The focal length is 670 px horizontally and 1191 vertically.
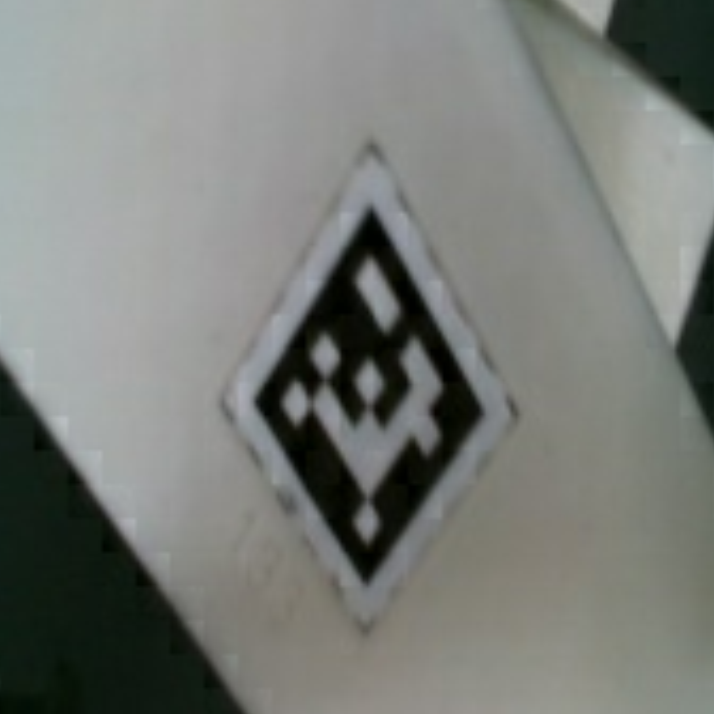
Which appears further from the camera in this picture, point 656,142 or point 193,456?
point 656,142

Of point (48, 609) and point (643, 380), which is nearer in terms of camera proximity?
point (643, 380)

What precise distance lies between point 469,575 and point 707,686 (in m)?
0.033

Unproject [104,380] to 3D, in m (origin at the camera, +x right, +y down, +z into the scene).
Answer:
(-0.029, 0.002, 0.079)

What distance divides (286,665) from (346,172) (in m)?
0.037

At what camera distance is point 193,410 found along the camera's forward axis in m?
0.080

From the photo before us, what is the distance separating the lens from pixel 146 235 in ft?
0.249

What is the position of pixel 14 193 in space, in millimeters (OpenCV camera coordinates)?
(-37, -10, 75)

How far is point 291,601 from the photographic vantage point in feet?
0.277

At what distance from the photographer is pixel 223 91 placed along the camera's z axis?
0.073 m

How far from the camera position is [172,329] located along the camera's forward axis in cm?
7.8

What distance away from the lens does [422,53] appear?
0.071 metres

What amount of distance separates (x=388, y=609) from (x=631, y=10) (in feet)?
0.675

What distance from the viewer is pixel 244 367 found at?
7.9 cm

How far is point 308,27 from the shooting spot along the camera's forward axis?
0.071 metres

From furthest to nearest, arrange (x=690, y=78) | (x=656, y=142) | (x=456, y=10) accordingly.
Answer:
(x=690, y=78) > (x=656, y=142) > (x=456, y=10)

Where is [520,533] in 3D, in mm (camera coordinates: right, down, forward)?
(20, 12, 82)

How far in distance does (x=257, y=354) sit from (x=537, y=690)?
44mm

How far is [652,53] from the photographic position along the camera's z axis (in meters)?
0.248

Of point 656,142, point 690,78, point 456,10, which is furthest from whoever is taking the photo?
point 690,78

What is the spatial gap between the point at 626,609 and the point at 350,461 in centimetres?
3.7

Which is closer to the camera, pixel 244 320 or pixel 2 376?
pixel 244 320
